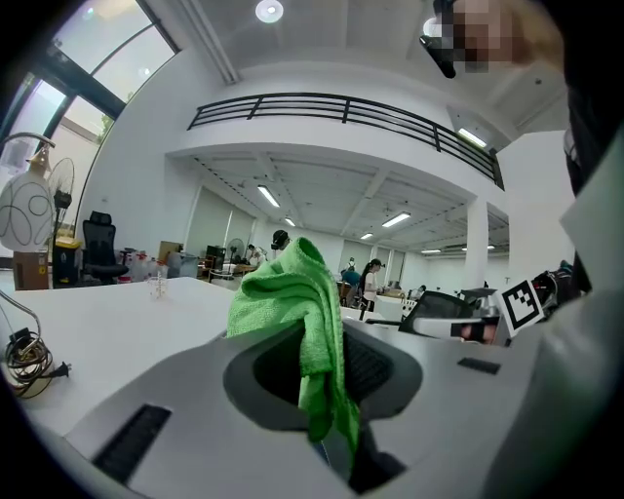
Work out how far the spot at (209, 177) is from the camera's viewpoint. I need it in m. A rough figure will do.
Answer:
3.1
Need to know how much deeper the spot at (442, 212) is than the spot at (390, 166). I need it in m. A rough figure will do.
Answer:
1.2
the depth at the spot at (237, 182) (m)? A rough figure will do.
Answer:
3.6
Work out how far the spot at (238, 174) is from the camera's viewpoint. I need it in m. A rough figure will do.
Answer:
3.1
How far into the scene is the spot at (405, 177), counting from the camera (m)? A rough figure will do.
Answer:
2.1
